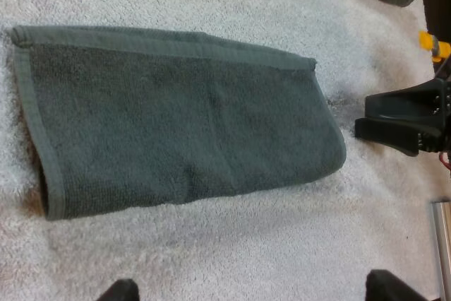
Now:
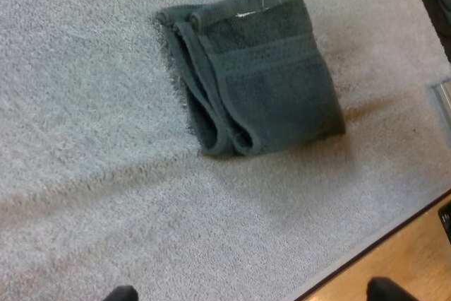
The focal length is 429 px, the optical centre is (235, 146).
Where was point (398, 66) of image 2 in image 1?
[407, 174]
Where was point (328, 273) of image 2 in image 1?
out of view
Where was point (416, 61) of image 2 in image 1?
[423, 174]
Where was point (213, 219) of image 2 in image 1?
[210, 267]
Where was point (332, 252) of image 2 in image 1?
out of view
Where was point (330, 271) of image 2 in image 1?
out of view
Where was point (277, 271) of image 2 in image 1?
out of view
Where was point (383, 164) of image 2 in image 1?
[373, 261]
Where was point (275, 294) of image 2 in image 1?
out of view
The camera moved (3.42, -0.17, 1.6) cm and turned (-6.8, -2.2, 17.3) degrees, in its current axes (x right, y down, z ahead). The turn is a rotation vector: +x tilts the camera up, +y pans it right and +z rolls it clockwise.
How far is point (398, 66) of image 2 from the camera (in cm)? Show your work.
Match in image 1: (407, 174)
Lens distortion: small
Without the rotation = (407, 174) rotated by (6.8, 2.2, -17.3) degrees = (420, 68)
Disparity in x = 420 - 398 = 22 px
Pixels from centre = 420 - 235 = 185 px
Depth = (focal length · move right - pixels from centre · move ahead) / disparity = (429 · 3.42 - 185 · 1.6) / 22 = (1467.18 - 296) / 22 = 1171.18 / 22 = 53.2 cm
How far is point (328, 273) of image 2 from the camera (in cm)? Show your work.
Match in image 1: out of view, so can't triangulate
Depth ≈ 38.5 cm
